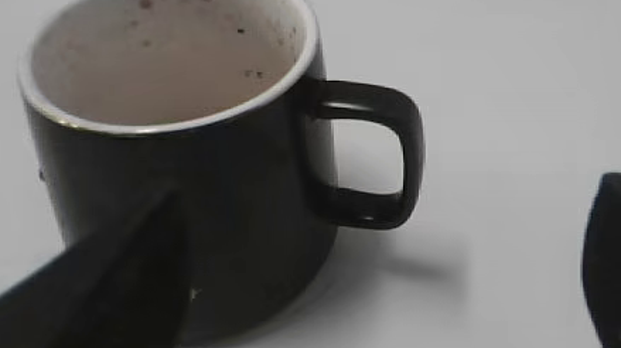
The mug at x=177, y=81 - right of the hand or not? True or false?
False
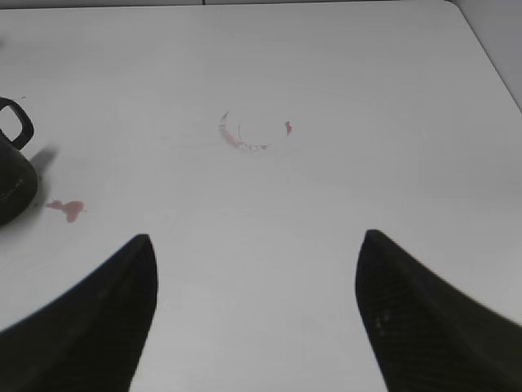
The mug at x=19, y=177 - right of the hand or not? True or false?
False
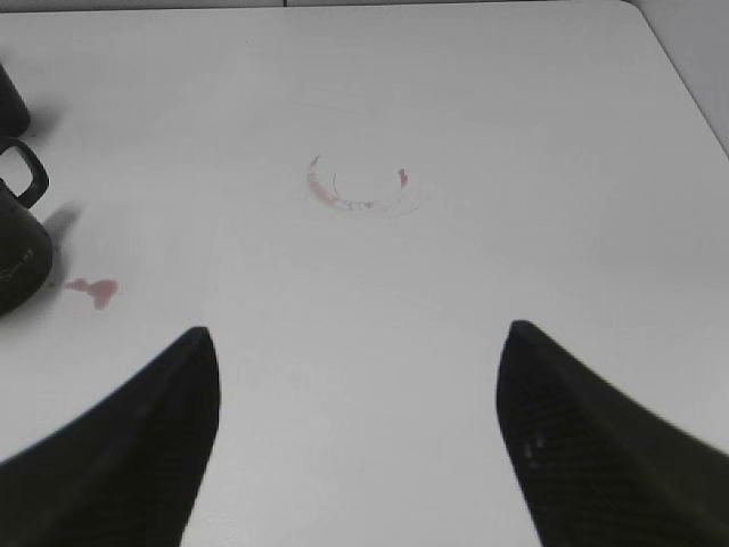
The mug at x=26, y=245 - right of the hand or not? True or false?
False
